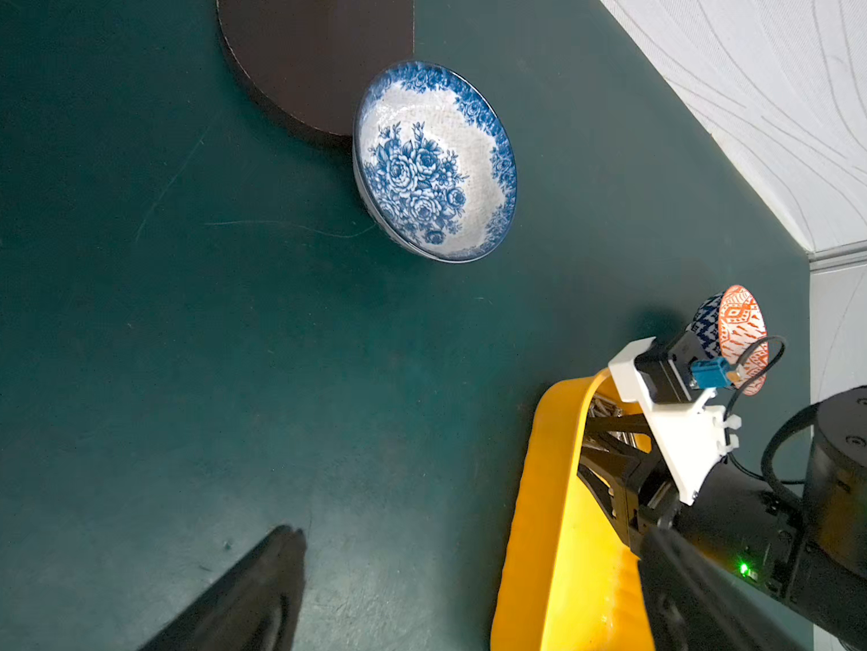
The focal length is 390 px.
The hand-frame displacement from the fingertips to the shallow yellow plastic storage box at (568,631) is 0.08 m right, 0.26 m down and 0.12 m forward.
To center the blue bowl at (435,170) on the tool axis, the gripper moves 0.03 m left and 0.06 m up.
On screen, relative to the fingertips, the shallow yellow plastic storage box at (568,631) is lower.
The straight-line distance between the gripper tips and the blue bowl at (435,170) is 0.25 m.
